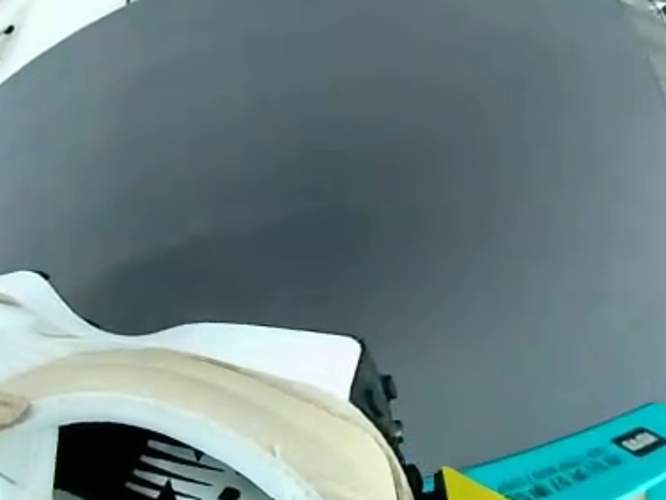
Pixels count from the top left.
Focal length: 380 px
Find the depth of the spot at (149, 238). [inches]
Maybe 14.1 in.
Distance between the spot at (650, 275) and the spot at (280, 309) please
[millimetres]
Somewhere around 449 mm.
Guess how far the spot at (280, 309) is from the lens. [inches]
It's roughly 13.7 in from the lens.
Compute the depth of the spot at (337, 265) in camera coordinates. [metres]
That's 0.352 m.
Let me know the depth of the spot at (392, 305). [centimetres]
It's roughly 34.8 cm from the lens.
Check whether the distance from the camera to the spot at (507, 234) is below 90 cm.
yes
